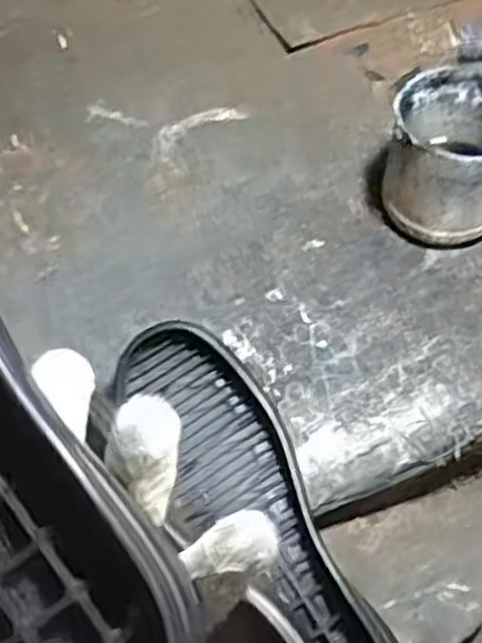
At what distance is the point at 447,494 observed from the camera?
0.560m

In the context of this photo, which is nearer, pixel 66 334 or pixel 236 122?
pixel 66 334

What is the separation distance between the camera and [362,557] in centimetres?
51.5

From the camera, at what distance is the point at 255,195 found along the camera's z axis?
617 mm

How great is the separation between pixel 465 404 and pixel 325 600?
0.514 ft

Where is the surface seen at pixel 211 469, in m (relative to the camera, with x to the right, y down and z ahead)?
(-0.018, 0.092, 0.489)

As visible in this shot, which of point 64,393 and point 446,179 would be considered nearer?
point 64,393

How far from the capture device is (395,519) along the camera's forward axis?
1.779 ft

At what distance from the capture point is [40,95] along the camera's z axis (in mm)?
689

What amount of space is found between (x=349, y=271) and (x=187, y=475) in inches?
7.59

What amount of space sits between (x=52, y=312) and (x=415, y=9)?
418 mm

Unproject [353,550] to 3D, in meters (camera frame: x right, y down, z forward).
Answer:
(0.076, 0.156, 0.519)

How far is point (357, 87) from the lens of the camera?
667 mm

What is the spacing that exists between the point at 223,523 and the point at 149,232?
0.365m

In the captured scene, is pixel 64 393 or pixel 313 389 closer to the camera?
pixel 64 393

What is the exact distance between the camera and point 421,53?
69.7 cm

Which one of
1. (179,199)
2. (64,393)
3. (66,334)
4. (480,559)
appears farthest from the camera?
(179,199)

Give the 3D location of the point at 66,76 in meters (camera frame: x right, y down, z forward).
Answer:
(-0.141, -0.199, 0.699)

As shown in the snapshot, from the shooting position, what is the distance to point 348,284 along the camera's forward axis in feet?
1.857

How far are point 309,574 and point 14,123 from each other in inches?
17.02

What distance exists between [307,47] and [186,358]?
1.076 ft

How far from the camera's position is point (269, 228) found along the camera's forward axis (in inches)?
23.48

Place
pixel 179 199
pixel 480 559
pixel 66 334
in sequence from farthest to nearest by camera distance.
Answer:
pixel 179 199 > pixel 66 334 > pixel 480 559
